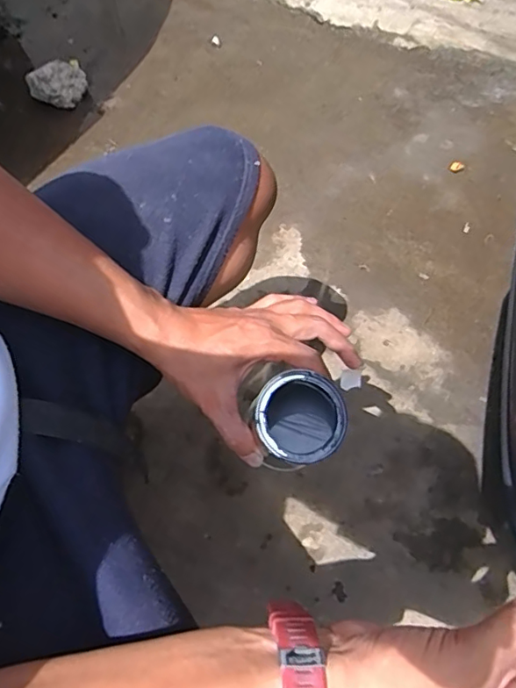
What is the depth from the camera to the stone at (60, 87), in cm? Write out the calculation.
Opposite edges: (26, 83), (88, 83)
Real size parallel to the image plane ≈ 13.8 cm
Size in the image = 88 - 26 = 62 px
Focal length ≈ 530 px
Distance from the camera = focal length * real size / size in the image = 530 * 13.8 / 62 = 118.0 cm
